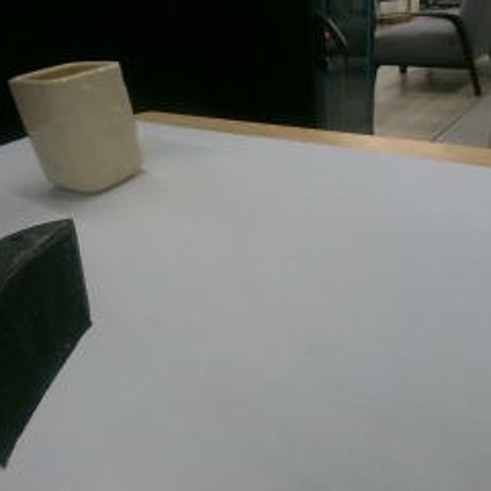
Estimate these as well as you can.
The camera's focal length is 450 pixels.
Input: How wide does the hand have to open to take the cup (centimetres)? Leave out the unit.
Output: 10.0
